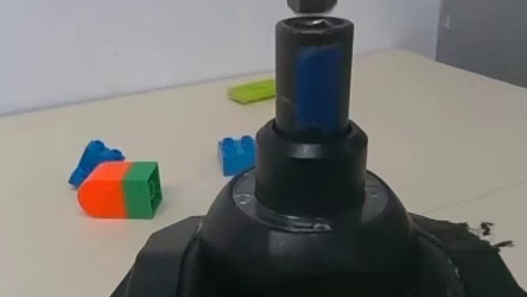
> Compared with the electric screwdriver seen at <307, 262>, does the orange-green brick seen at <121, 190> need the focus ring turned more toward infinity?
Yes
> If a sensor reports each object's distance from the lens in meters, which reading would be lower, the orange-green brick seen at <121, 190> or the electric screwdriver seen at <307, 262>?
The electric screwdriver
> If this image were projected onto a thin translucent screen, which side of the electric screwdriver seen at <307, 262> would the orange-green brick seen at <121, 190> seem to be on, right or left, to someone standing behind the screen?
Right
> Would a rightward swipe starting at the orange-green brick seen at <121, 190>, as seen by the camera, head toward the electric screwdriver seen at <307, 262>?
Yes
